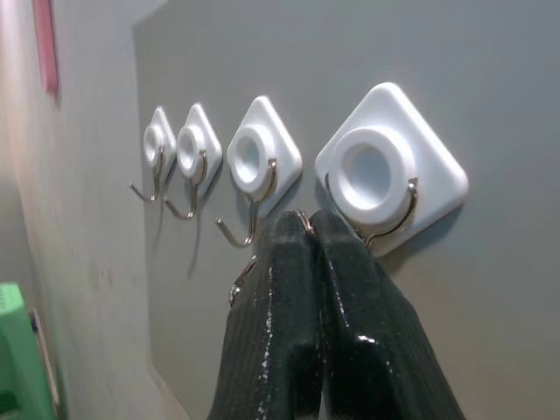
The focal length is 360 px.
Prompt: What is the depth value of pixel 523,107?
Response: ~79mm

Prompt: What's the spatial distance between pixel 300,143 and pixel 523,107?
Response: ~75mm

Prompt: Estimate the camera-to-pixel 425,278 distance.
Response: ~101mm

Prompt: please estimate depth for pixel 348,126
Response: ~113mm

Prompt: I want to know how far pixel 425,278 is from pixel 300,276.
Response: ~51mm

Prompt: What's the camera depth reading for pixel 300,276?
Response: ~66mm

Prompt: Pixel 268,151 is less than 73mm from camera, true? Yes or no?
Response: no

